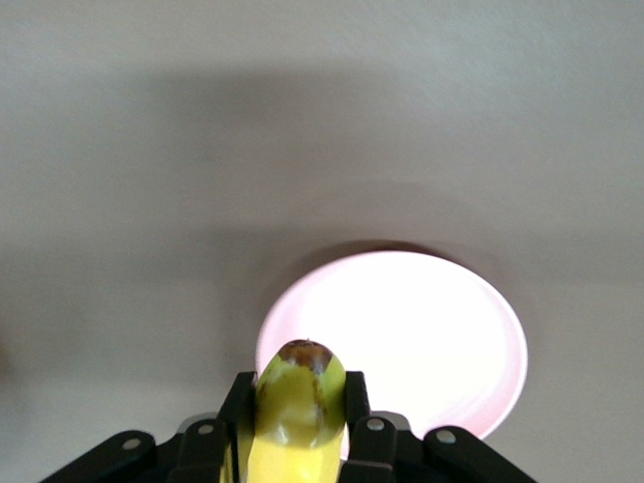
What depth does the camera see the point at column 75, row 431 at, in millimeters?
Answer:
387 mm.
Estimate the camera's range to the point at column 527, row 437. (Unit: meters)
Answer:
0.340 m.
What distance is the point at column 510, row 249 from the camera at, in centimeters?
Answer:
27.8 cm.
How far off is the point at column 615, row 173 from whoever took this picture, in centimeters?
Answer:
25.2 cm.
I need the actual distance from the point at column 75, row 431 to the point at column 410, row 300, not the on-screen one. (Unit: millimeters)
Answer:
350 mm.
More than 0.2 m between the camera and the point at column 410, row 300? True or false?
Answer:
True.
